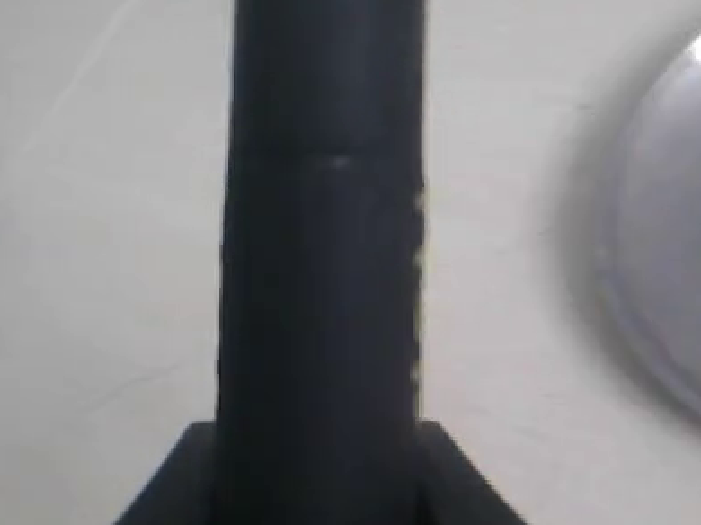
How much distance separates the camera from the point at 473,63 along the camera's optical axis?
1.419 ft

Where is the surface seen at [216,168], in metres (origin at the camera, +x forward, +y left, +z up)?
(0.510, 0.078, 0.055)

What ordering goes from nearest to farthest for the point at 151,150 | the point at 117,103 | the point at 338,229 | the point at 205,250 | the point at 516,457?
1. the point at 338,229
2. the point at 516,457
3. the point at 205,250
4. the point at 151,150
5. the point at 117,103

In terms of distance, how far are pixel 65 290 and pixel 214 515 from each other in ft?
1.533

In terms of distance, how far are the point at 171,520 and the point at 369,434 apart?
22mm

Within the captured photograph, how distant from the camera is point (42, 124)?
670 mm

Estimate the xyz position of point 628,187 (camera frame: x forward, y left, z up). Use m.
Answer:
(0.330, -0.101, 0.027)

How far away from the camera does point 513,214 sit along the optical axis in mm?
372

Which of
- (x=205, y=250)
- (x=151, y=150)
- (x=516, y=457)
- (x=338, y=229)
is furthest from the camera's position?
(x=151, y=150)

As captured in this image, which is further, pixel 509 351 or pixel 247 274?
pixel 509 351

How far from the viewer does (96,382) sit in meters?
0.469

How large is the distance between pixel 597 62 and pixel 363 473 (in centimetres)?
33.7

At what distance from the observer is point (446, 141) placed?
41.5 cm

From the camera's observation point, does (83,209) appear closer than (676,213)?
No

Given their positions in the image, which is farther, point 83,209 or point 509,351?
point 83,209

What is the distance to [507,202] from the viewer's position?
0.377 metres

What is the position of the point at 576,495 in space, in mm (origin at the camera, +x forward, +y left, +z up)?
(298, -73, -76)

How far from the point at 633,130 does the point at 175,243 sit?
26.1 cm

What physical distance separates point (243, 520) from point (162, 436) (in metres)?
0.347

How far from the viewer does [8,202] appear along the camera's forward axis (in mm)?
636

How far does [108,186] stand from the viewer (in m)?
0.568

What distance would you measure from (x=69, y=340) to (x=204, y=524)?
43.9 centimetres

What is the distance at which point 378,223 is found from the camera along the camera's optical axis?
0.289 feet
